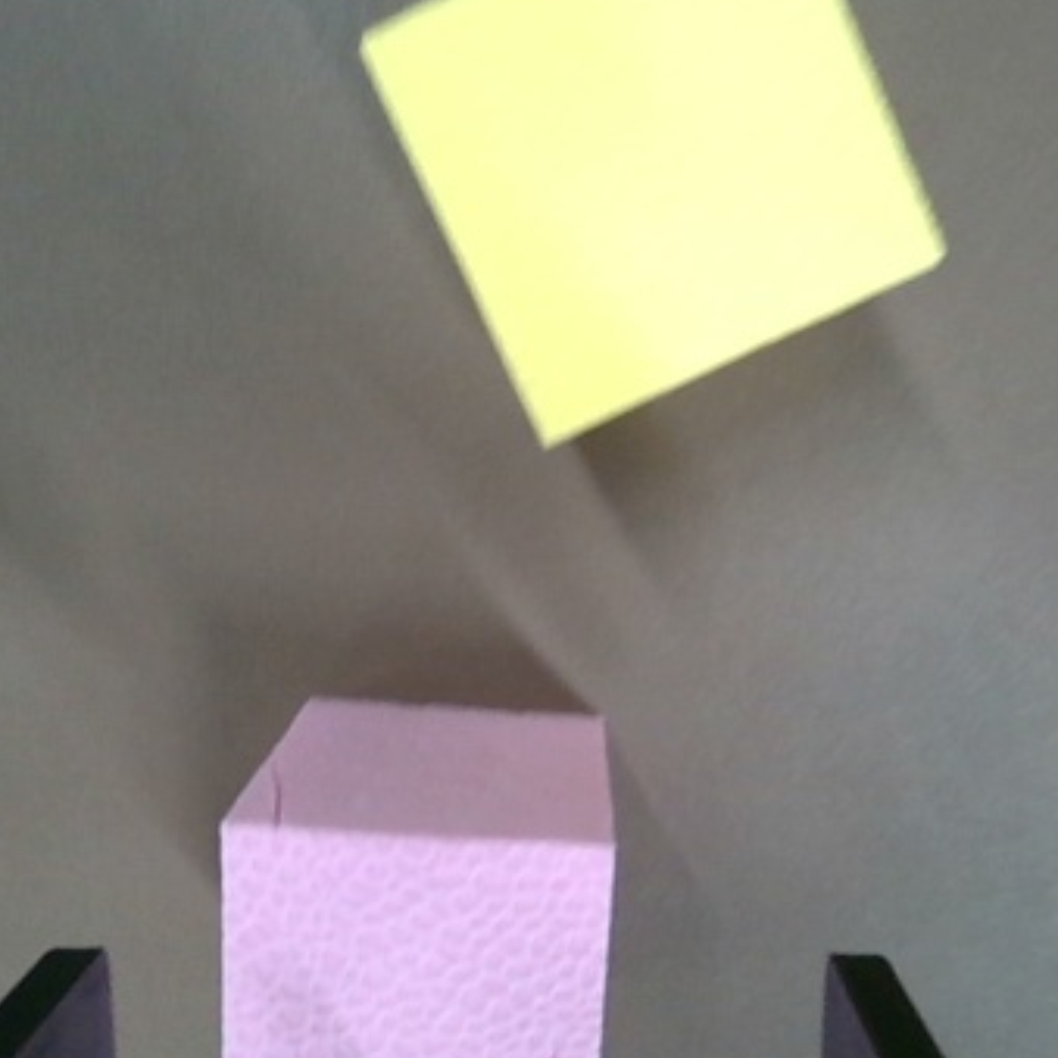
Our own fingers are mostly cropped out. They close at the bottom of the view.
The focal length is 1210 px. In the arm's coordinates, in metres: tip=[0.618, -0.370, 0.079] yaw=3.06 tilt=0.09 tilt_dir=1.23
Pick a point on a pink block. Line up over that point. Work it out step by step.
Pink block: at (416, 987)
Going straight down, the gripper lands at: (479, 946)
Error right in the image ≈ -0.009 m
Error up in the image ≈ -0.007 m
Image right, in the arm's axes = (cos(yaw), sin(yaw)) = (cos(3.06), sin(3.06)) = (-0.997, 0.082)
Image up, in the arm's axes = (-sin(yaw), cos(yaw)) = (-0.082, -0.997)
Move = error right * image right + error up * image up = -0.009 * (-0.997, 0.082) + (-0.007) * (-0.082, -0.997) = (0.010, 0.006) m
Target = tip + move = (0.618, -0.370) + (0.010, 0.006) = (0.628, -0.364) m
Length of the move = sqrt(0.010^2 + 0.006^2) = 0.012 m
Lined up to begin with (within 0.02 m)? 0.012 < 0.02, so yes
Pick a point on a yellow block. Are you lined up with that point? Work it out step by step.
Yellow block: at (650, 123)
Going straight down, the gripper lands at: (479, 946)
Error right in the image ≈ 0.027 m
Error up in the image ≈ 0.120 m
Image right, in the arm's axes = (cos(yaw), sin(yaw)) = (cos(3.06), sin(3.06)) = (-0.997, 0.082)
Image up, in the arm's axes = (-sin(yaw), cos(yaw)) = (-0.082, -0.997)
Move = error right * image right + error up * image up = 0.027 * (-0.997, 0.082) + 0.120 * (-0.082, -0.997) = (-0.037, -0.117) m
Target = tip + move = (0.618, -0.370) + (-0.037, -0.117) = (0.581, -0.487) m
Length of the move = sqrt((-0.037)^2 + (-0.117)^2) = 0.123 m
Lined up (within 0.02 m)? 0.123 >= 0.02, so no
